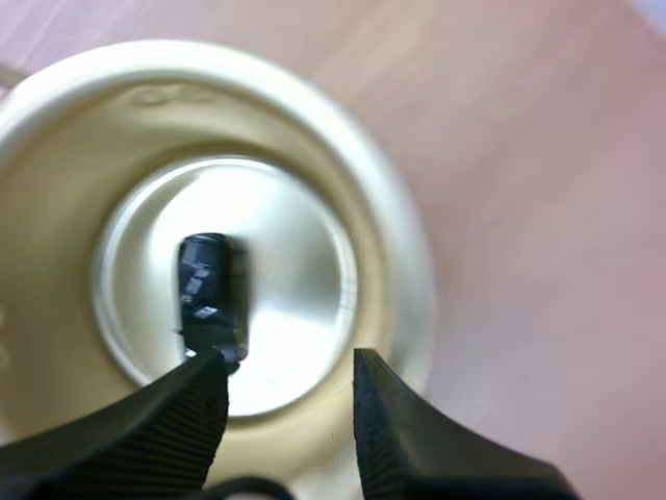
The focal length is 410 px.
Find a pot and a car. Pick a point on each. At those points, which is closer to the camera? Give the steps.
Pot: at (385, 208), depth ~ 12.9 cm
Car: at (210, 291), depth ~ 17.9 cm
Depths: 12.9 < 17.9
Closer to the camera: pot
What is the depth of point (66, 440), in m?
0.063
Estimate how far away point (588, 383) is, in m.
0.196
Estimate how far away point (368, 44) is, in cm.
19.5
